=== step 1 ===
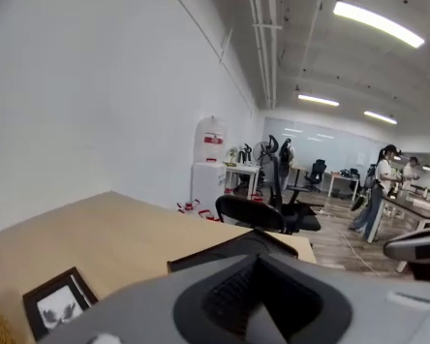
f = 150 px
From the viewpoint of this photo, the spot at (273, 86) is 304.5 cm away.
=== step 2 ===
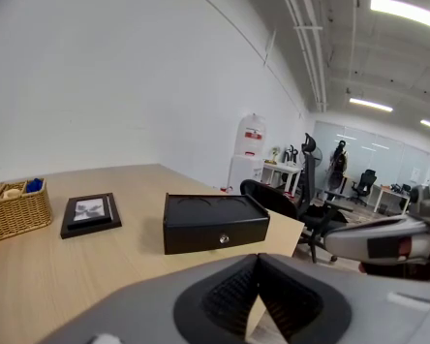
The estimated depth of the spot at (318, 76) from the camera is 223.0 cm.
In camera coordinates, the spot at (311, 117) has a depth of 402.6 cm.
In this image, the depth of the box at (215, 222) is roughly 29.5 cm.
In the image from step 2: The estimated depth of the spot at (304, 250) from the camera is 124.4 cm.
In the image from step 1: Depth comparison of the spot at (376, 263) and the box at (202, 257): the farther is the spot at (376, 263).
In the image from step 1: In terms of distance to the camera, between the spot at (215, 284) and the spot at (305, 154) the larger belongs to the spot at (305, 154).
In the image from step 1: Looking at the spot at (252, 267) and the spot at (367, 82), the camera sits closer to the spot at (252, 267).
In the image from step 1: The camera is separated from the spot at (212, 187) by 149.3 cm.
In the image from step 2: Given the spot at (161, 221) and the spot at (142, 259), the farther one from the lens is the spot at (161, 221).
